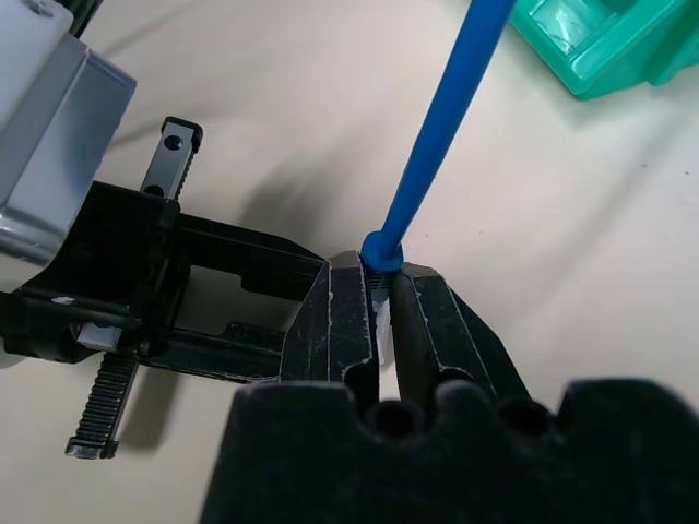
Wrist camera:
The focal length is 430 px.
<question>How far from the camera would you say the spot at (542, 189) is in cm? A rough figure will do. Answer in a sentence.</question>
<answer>It's 17 centimetres away.</answer>
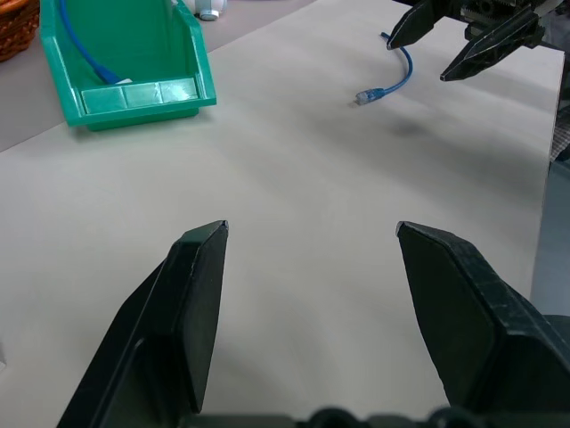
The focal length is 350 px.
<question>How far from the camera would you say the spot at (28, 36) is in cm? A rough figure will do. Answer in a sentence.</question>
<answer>It's 32 centimetres away.</answer>
